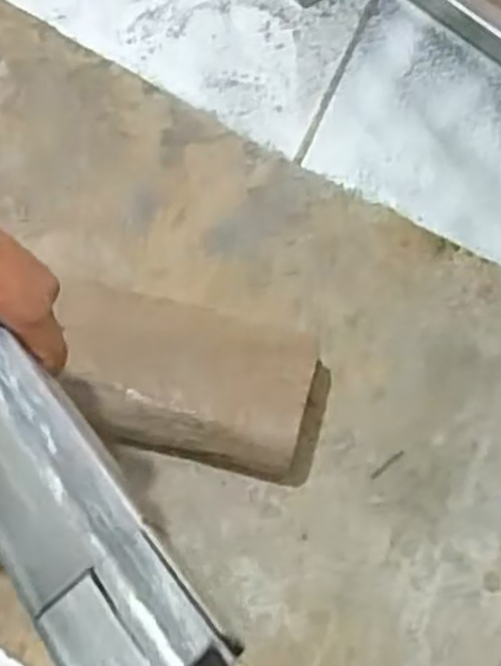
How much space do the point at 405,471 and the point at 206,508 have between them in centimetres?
12.4

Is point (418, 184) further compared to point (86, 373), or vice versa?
point (418, 184)

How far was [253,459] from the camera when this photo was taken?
1.702ft

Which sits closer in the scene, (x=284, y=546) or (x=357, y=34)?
(x=284, y=546)

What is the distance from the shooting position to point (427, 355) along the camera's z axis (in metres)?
0.571

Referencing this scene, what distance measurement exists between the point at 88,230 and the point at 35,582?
1.102 ft

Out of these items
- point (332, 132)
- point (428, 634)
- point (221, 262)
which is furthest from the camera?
point (332, 132)

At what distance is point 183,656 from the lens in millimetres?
276

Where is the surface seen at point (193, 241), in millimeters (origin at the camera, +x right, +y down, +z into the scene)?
(-40, -65, 601)

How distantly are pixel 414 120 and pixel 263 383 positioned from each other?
0.279 m

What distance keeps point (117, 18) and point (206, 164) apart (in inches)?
6.90

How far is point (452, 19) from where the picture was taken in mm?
699

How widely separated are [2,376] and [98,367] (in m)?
0.164

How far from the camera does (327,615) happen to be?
501 mm

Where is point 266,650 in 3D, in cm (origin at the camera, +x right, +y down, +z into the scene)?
(0.9, 17.3, 49.7)

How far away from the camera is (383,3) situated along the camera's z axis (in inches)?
28.01

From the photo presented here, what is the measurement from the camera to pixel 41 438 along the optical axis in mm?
333

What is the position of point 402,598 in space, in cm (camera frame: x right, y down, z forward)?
(8.6, 14.9, 51.0)

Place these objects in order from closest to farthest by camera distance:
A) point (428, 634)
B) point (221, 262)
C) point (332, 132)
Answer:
1. point (428, 634)
2. point (221, 262)
3. point (332, 132)

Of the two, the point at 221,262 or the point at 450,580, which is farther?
the point at 221,262

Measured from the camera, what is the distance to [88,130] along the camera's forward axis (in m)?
0.640

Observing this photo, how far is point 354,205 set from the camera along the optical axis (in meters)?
0.622

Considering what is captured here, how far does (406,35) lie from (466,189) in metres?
0.155
